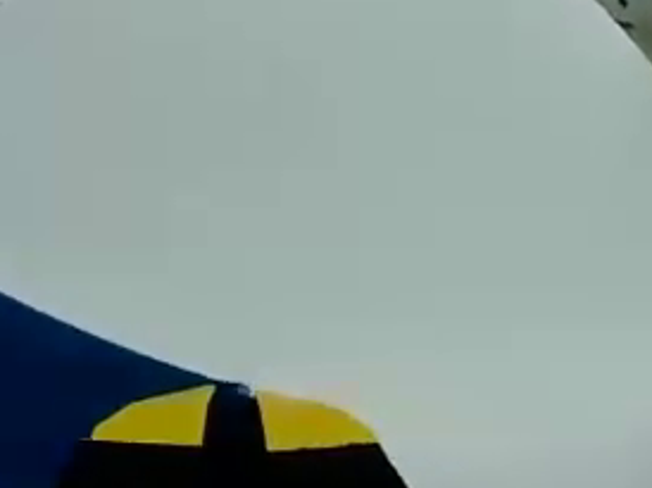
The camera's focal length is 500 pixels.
Who is nearer to the camera, the point at (191,201) or the point at (15,358)?
Looks like the point at (15,358).
Who is nearer to the camera, the point at (222,277) or the point at (29,436)?
Looks like the point at (29,436).
Who is nearer to the camera, the point at (574,339) or the point at (446,72)?
Looks like the point at (574,339).
